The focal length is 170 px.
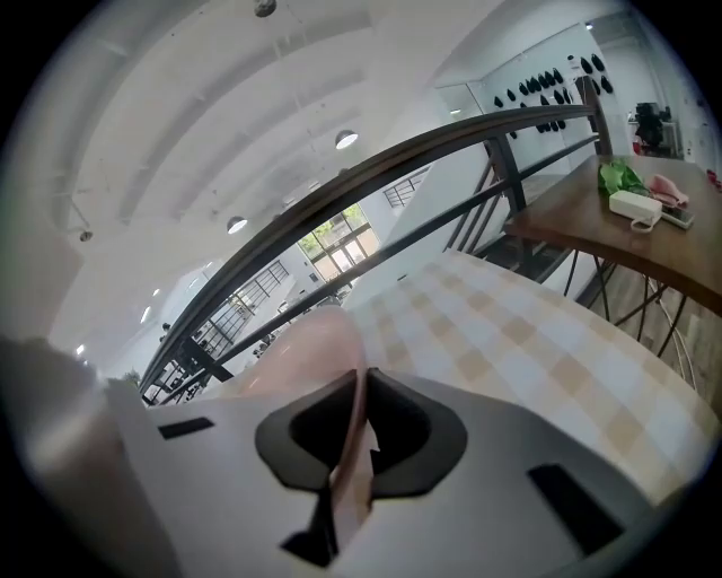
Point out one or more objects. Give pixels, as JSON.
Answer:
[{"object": "pink plate", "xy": [300, 351]}]

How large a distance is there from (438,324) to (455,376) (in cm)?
8.3

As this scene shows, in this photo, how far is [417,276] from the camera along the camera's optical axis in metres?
0.37

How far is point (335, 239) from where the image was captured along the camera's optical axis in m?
8.15

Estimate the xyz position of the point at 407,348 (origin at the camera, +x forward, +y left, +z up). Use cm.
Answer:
(22.5, -6.0, -8.4)

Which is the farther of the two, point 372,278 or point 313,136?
point 313,136

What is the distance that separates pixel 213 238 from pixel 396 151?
6.02 meters

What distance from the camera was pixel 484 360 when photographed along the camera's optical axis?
5.90 inches

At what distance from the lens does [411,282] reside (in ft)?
1.20

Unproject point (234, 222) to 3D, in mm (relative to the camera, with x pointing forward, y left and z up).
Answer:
(3095, 2873, 1427)

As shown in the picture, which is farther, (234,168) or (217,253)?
(217,253)

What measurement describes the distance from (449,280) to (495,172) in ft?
8.41

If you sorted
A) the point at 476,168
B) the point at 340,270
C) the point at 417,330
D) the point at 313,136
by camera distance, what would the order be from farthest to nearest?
the point at 340,270, the point at 313,136, the point at 476,168, the point at 417,330

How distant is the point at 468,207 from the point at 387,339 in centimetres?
45.7

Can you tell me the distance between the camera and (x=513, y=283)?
197 millimetres

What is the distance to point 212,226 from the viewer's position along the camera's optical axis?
404.1cm

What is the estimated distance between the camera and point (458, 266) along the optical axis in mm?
306

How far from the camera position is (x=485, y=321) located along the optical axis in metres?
0.18
